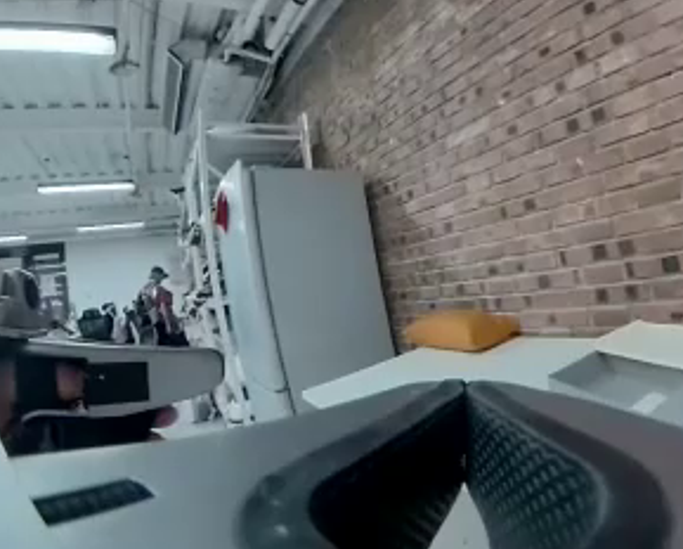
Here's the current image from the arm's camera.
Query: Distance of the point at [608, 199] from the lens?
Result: 70.3 cm.
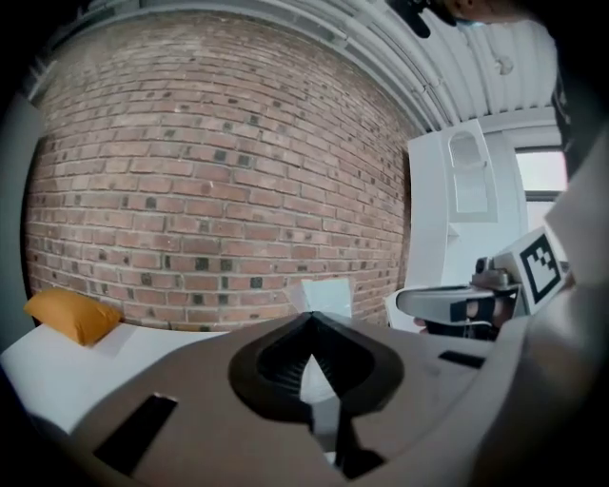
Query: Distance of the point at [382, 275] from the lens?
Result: 83.0 cm.
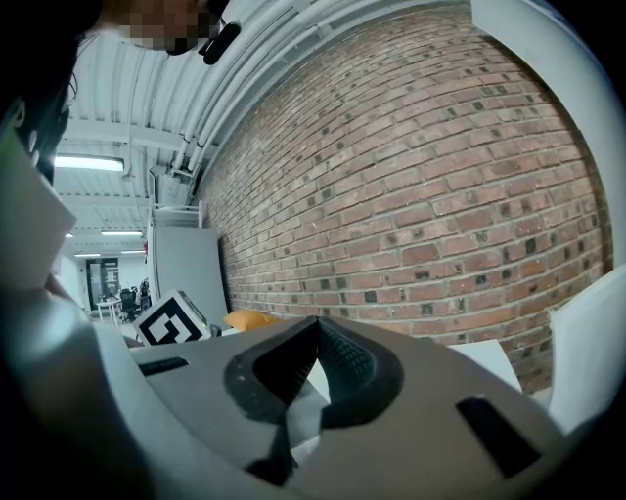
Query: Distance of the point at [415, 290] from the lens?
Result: 39.4 cm.
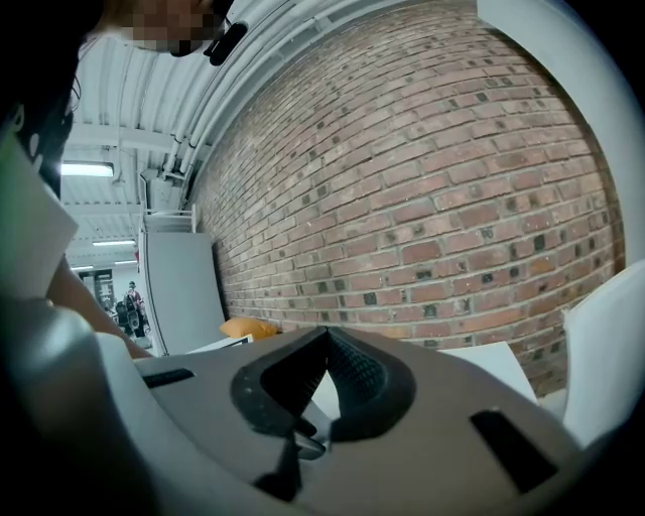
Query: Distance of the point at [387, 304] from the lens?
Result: 44.6 cm.
